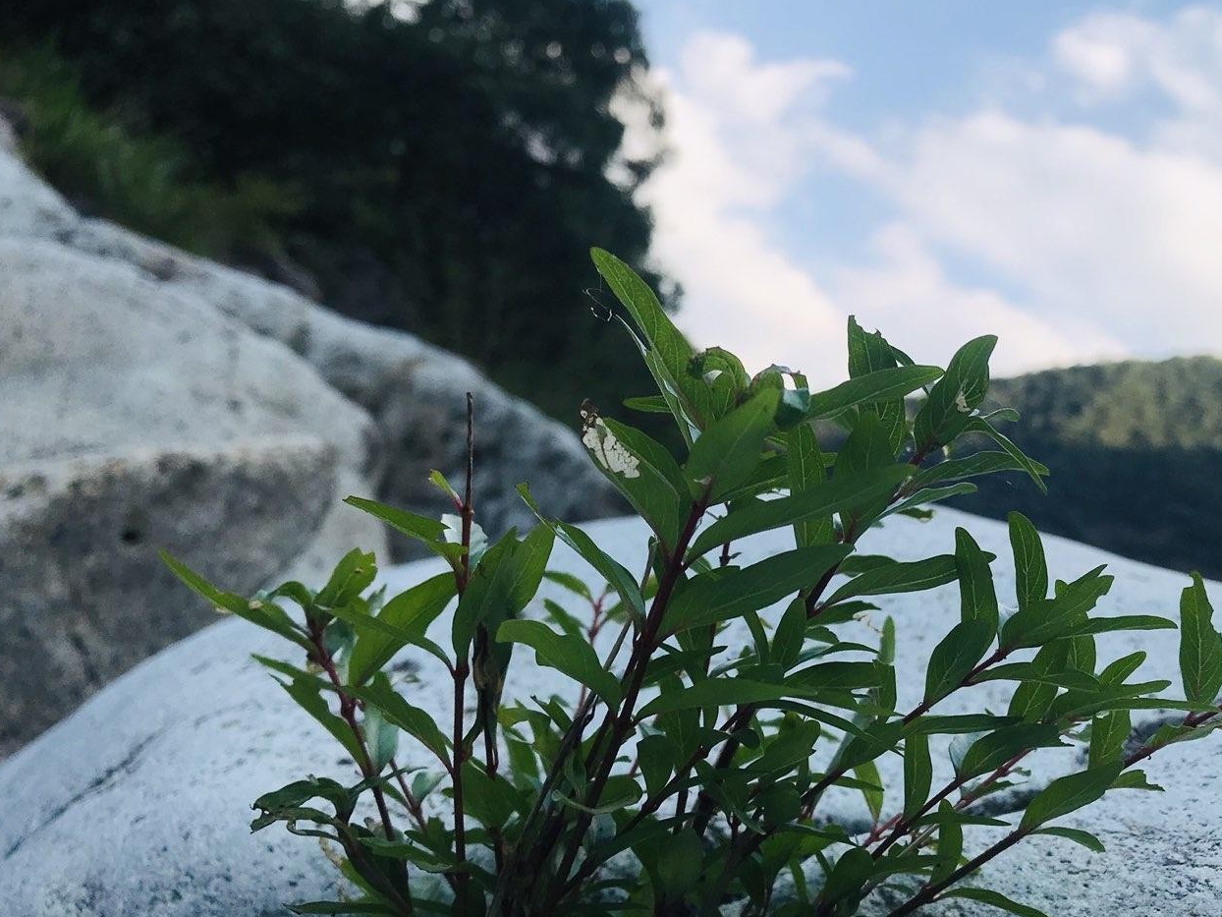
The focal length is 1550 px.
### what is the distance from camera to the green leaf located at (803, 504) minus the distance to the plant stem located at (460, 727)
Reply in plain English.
Roughly -7.0 cm.

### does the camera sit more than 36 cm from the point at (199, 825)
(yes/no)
Yes.

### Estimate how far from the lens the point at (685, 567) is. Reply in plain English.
About 44.5 cm.

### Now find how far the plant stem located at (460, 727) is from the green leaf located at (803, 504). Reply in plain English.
roughly 14.8 cm

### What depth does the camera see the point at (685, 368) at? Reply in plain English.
Its depth is about 43.9 cm.

